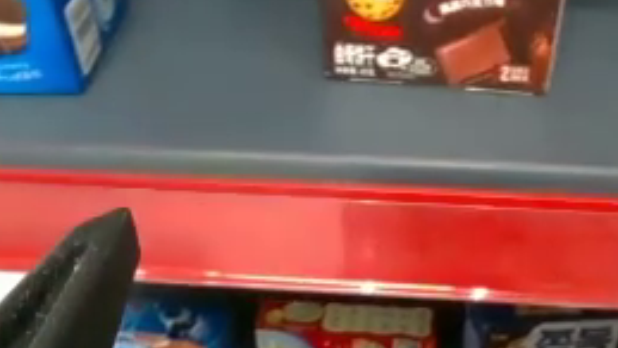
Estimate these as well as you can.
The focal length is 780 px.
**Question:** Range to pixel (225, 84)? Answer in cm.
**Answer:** 32.3 cm

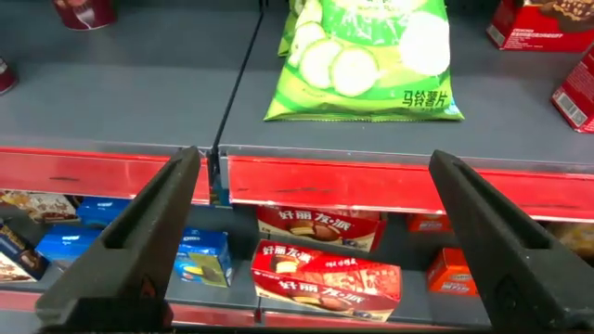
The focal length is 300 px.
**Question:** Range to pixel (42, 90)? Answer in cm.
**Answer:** 31.1 cm

